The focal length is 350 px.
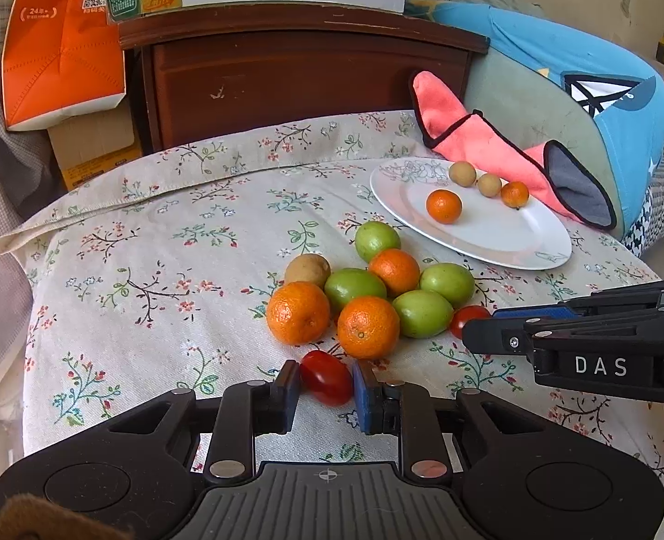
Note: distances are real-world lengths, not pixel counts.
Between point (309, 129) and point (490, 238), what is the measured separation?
21.8 cm

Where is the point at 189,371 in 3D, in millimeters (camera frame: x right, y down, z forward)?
(-75, 52, 165)

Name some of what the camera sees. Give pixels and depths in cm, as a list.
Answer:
- floral tablecloth [153, 290]: 20.5 cm

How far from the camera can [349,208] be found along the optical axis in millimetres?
288

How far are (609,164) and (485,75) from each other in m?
0.237

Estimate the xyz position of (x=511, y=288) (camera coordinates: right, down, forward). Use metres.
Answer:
(0.131, 0.012, 0.228)

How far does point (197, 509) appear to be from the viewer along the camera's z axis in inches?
1.85

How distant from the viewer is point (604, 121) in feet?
0.967

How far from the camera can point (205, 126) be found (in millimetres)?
327

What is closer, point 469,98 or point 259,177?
point 259,177

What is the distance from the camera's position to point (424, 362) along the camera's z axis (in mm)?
178

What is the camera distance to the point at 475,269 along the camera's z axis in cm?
23.8

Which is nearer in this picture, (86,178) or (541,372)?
(541,372)

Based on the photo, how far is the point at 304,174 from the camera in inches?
13.39

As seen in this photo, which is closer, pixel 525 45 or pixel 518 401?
pixel 518 401

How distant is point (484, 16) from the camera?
391 millimetres

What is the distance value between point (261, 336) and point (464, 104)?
50.7 centimetres

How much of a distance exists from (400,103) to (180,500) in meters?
0.481
